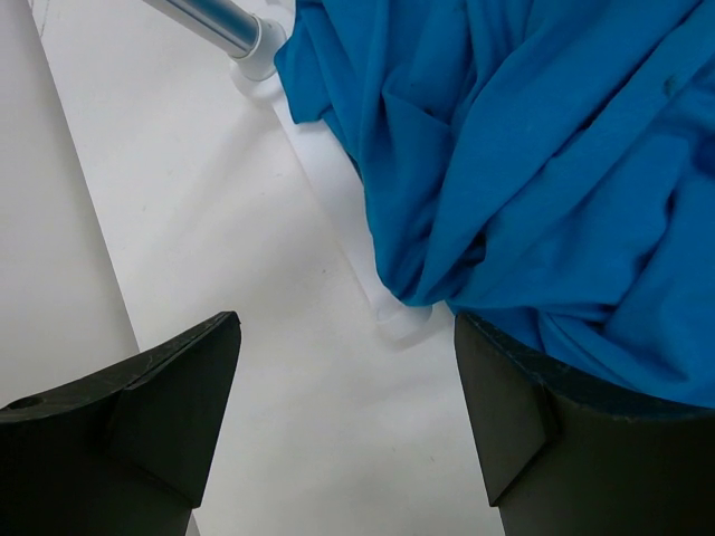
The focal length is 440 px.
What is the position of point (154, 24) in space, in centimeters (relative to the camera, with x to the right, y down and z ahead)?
(-16.5, -20.1, 34.7)

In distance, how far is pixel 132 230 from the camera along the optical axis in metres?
0.366

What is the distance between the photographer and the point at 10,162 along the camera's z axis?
35.8 cm

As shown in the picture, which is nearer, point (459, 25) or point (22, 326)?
point (459, 25)

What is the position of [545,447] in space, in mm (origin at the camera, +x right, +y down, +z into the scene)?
(32, 30, 76)

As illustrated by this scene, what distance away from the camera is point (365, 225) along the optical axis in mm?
237

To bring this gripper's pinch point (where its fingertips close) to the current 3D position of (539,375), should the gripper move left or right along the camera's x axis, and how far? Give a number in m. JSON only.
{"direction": "right", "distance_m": 0.042}

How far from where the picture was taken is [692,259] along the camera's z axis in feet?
0.491

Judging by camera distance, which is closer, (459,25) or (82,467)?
(82,467)

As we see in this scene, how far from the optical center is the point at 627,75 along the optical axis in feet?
0.483

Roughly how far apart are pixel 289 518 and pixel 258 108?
0.912 feet

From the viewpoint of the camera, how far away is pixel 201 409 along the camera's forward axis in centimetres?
11.7

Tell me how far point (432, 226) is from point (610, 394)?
0.373ft

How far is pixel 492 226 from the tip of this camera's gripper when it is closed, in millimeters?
67

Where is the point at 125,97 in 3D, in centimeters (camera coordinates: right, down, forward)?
(-19.9, -15.0, 36.7)

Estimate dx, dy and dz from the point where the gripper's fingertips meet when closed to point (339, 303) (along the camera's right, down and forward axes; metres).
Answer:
(-0.007, 0.001, 0.120)

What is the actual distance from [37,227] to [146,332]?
0.122m

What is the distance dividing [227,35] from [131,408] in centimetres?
20.8

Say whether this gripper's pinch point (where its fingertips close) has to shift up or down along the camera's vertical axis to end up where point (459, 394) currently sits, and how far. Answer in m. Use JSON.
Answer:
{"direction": "down", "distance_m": 0.048}

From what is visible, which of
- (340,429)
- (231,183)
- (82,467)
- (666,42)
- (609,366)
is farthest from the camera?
(231,183)

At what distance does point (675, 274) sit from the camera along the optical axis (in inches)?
5.96

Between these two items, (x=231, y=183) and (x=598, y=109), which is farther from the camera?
(x=231, y=183)

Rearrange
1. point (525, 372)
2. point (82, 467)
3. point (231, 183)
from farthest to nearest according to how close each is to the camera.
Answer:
1. point (231, 183)
2. point (525, 372)
3. point (82, 467)

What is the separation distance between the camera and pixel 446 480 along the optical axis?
0.239m

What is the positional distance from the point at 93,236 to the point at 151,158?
0.331ft

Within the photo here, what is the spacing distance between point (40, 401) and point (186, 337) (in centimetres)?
4.2

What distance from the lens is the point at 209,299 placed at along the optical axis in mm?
323
